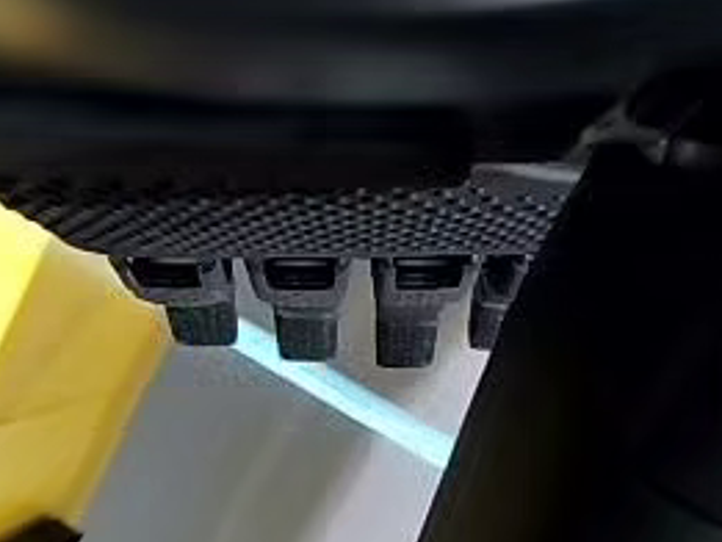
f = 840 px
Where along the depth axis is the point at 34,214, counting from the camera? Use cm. Around 8.6 centimetres.
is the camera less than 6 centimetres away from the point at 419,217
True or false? False
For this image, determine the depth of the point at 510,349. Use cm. 6.6 centimetres from the camera.
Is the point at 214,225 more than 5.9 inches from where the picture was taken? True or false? False
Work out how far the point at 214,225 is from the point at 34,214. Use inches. That's roughly 0.7 inches.
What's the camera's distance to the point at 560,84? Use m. Close to 0.061 metres.
